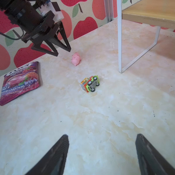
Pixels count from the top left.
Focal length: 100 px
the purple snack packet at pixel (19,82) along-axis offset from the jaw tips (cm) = 23.6
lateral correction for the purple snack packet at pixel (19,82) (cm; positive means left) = 28.0
